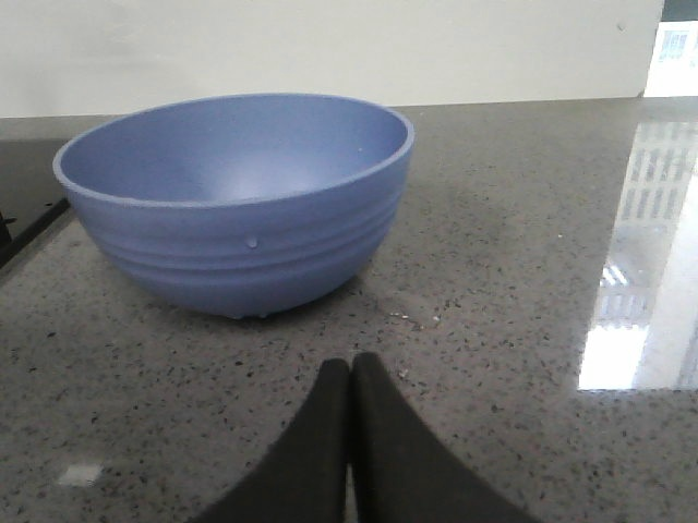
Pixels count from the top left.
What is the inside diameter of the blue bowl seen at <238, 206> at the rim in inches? about 5.8 in
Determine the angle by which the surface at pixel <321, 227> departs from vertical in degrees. about 13 deg
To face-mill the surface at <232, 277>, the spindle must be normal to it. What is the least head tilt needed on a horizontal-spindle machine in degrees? about 17 deg
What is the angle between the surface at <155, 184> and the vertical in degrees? about 10 deg
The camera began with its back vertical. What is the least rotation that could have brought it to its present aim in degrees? about 31 deg
